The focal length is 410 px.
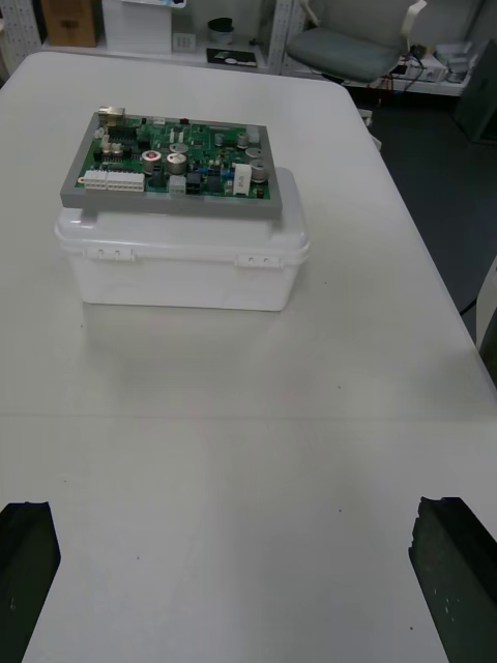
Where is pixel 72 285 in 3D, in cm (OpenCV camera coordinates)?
(-20.0, -5.2, 47.1)

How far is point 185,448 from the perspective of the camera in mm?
365

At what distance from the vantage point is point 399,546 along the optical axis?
0.333 metres

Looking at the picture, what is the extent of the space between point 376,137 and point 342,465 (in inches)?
99.47

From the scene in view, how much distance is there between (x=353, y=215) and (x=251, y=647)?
1.830 feet

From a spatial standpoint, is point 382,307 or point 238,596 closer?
point 238,596

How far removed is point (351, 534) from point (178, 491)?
0.486ft

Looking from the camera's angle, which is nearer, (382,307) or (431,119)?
(382,307)

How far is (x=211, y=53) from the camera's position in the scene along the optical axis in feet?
8.000

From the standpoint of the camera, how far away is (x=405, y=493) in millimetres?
362

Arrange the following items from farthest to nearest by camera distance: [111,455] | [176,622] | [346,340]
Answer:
[346,340] > [111,455] > [176,622]

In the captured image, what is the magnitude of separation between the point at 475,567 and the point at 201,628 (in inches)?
10.72

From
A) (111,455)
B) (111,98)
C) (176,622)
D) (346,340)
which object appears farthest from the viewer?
(111,98)

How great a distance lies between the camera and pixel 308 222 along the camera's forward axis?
23.81 inches

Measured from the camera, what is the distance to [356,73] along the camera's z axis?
183.6 centimetres

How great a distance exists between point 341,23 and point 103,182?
2.283 m

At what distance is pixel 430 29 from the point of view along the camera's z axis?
271.8cm

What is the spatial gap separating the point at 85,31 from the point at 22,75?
80.34 inches

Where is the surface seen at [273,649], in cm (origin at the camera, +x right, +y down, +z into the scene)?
(2.0, 22.3, 28.1)

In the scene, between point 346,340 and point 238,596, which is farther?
point 346,340

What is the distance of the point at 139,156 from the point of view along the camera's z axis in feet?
1.294

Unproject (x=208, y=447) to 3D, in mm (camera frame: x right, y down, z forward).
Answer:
(-33, 106, 368)

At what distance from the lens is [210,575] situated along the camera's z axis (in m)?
0.304
